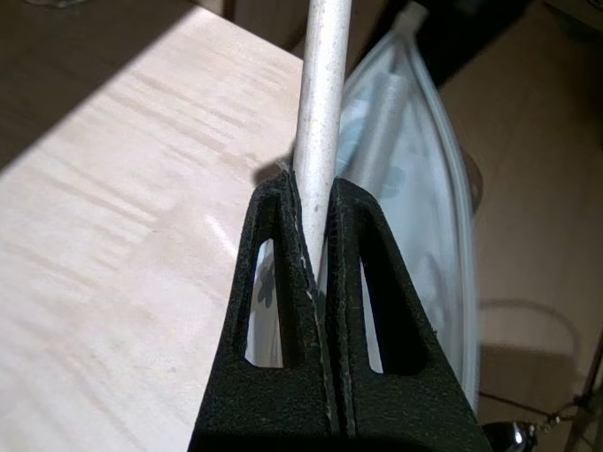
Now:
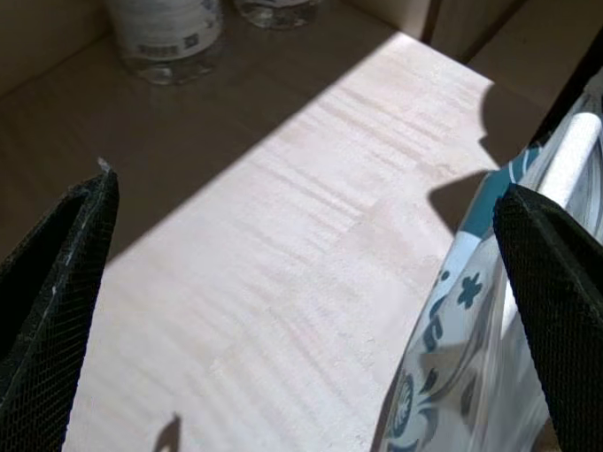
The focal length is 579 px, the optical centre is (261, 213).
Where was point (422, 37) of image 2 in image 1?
[224, 12]
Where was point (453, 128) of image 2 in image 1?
[259, 112]
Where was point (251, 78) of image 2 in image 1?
[24, 65]
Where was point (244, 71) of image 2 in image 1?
[15, 57]
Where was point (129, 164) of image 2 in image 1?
out of view
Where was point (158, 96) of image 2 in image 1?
out of view
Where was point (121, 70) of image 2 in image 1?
out of view
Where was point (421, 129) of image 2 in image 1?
[223, 116]
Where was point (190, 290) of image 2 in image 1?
out of view
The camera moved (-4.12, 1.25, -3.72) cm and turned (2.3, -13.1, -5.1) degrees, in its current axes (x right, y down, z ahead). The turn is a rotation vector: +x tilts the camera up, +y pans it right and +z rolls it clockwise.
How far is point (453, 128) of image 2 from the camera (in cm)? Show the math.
Match in image 1: (259, 112)
Lens distortion: small
Corrected for the turn = (259, 112) rotated by (-2.3, 13.1, 5.1) degrees = (401, 140)
Parallax in x = 401 − 453 = -52 px
Pixels from centre = 401 − 261 = 140 px
Depth = (focal length × move right − pixels from centre × move ahead) ÷ parallax = (579 × (-4.12) − 140 × (-3.72)) ÷ (-52) = (-2385.48 − (-520.8)) ÷ (-52) = -1864.68 ÷ (-52) = 35.9 cm
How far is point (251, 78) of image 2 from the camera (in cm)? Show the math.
Match in image 1: (24, 65)
Lens distortion: small
Corrected for the turn = (24, 65) rotated by (-2.3, 13.1, 5.1) degrees = (181, 84)
Parallax in x = 181 − 251 = -70 px
Pixels from centre = 181 − 261 = -80 px
Depth = (focal length × move right − pixels from centre × move ahead) ÷ parallax = (579 × (-4.12) − (-80) × (-3.72)) ÷ (-70) = (-2385.48 − 297.6) ÷ (-70) = -2683.08 ÷ (-70) = 38.3 cm
